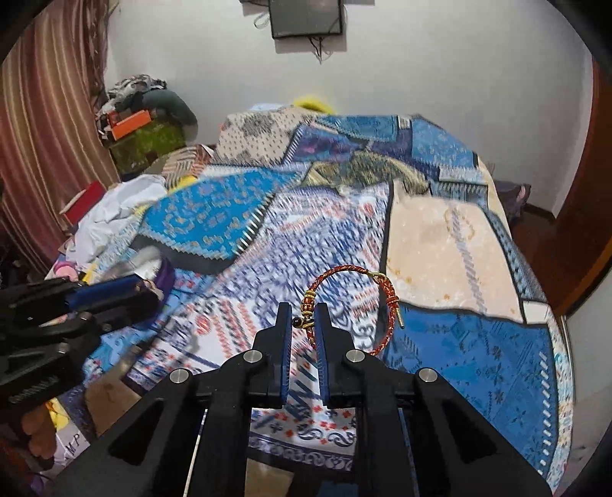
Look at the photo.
(1) Give me the difference in range between point <458, 127> and point <471, 351>, the first being farther. Answer in cm. A rough figure will do.
Solution: Approximately 92 centimeters.
(2) Which sits closer to the camera, point <128, 300> or point <280, 115>, in this frame?
Solution: Point <128, 300>.
(3) distance from camera to point <486, 205> in cm? A rough figure will do.
Solution: Approximately 39 centimeters.
(4) between point <310, 358> and point <205, 126> which is further from camera
Solution: Point <205, 126>.
(5) Give the 3D distance separating point <128, 300> and point <486, 205>. Answer in cm. A rough figure will do.
Solution: Approximately 59 centimeters.
(6) How far do you reckon point <458, 127> is from point <280, 115> in cm? A rough figure will do.
Solution: Approximately 118 centimeters.
(7) how far point <205, 126> from point <310, 358>
Answer in cm. A rough figure will do.
Solution: Approximately 182 centimeters.
